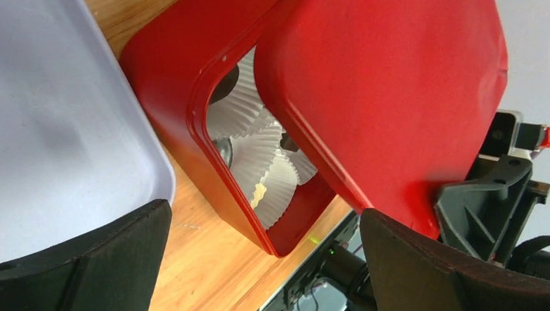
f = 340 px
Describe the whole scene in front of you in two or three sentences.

A red tin sits partly open on a wooden table, with its lid tilted up and pleated white paper liners visible inside. A pale tray lies on the left, and a dark mechanical device is at the lid's edge on the right. The two dark fingers of my gripper reach in from the bottom corners.

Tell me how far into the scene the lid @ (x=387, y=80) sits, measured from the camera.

about 16.5 cm

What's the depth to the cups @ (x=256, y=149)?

about 21.2 cm

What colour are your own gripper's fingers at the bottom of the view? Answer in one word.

Black

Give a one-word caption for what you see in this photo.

Tin

